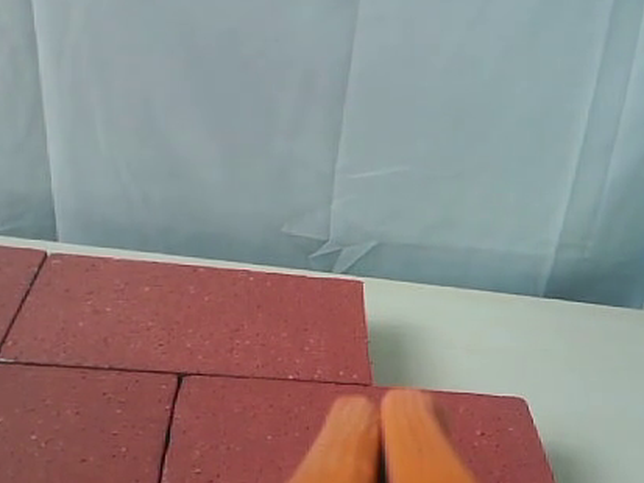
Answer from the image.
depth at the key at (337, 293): can't see any key
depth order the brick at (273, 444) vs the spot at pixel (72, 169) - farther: the spot at pixel (72, 169)
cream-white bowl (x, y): not in this picture
